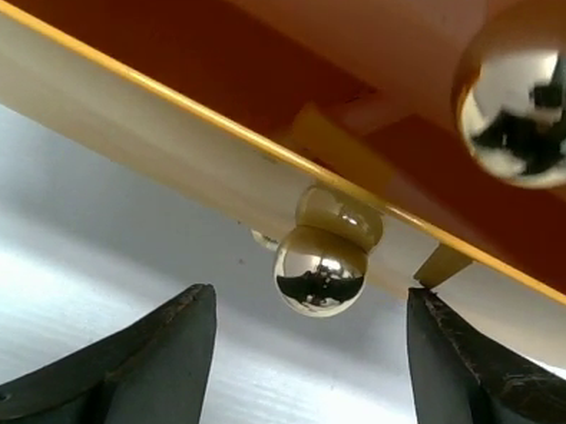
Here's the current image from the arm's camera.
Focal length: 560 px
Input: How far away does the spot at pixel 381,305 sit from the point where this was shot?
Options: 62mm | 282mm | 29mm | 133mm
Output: 282mm
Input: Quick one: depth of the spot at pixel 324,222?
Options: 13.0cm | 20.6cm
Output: 13.0cm
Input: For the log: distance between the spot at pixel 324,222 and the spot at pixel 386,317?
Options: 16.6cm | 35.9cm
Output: 16.6cm
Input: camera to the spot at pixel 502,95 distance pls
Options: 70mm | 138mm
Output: 70mm
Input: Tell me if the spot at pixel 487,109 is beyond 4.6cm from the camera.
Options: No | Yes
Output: Yes
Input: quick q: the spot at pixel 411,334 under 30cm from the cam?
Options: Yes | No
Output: Yes
